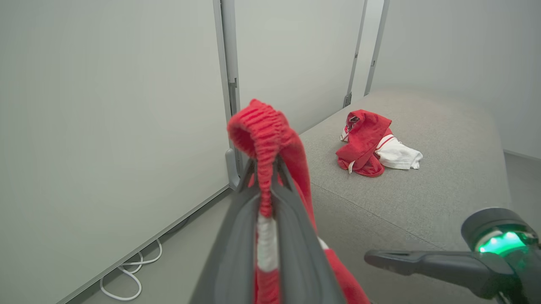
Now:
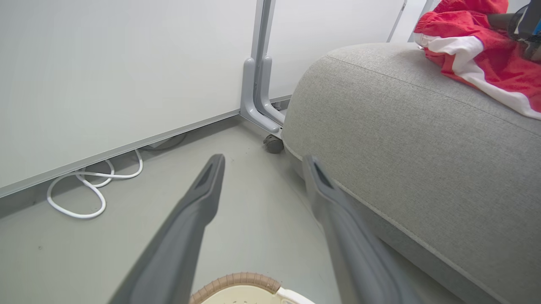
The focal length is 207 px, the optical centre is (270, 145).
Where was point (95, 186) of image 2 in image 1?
[132, 273]
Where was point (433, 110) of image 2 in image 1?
[334, 204]
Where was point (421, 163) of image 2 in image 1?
[336, 236]
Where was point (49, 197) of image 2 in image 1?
[102, 287]
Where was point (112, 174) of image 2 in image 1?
[142, 260]
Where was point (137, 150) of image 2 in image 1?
[157, 238]
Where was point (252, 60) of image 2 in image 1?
[231, 150]
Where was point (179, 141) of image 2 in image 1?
[186, 220]
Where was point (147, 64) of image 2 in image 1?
[156, 185]
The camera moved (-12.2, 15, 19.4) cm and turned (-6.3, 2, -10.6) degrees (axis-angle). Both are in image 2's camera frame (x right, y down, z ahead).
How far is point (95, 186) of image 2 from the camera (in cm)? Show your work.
In image 1: (132, 273)
Lens distortion: too large to triangulate
Depth ~ 45.2 cm
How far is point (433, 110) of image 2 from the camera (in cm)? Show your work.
In image 1: (334, 204)
Lens distortion: small
Corrected for the turn = (334, 204) rotated by (6.3, -2, 10.6) degrees = (315, 189)
Disparity in x = 315 - 433 = -118 px
Pixels from centre = 315 - 270 = 45 px
Depth = (focal length * move right - pixels from centre * move ahead) / disparity = (207 * (-12.2) - 45 * 19.4) / (-118) = (-2525.4 - 873) / (-118) = -3398.4 / (-118) = 28.8 cm
